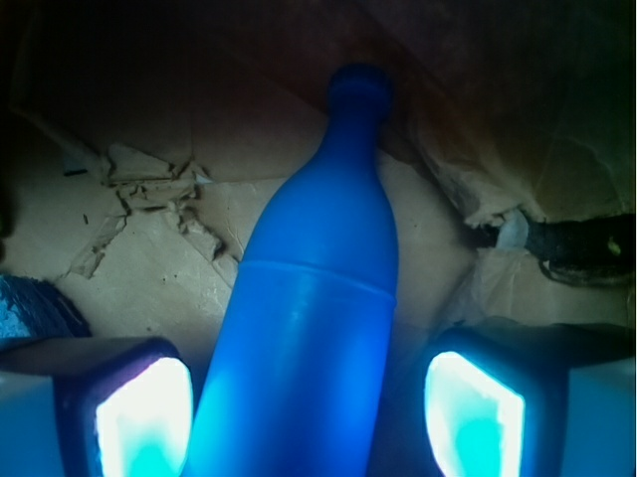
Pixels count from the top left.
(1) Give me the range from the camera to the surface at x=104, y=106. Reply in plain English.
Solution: Roughly 10.3 cm.
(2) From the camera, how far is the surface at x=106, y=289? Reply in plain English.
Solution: Roughly 9.6 cm.
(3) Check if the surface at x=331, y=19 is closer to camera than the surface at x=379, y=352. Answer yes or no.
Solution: No
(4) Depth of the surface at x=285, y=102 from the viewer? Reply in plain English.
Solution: 10.7 cm or so.
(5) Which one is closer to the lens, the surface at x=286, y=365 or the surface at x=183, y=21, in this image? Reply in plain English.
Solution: It's the surface at x=286, y=365.
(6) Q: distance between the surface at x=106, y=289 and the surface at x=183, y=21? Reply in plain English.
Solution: approx 9.3 cm
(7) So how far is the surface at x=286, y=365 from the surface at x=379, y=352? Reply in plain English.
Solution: approx 2.1 cm
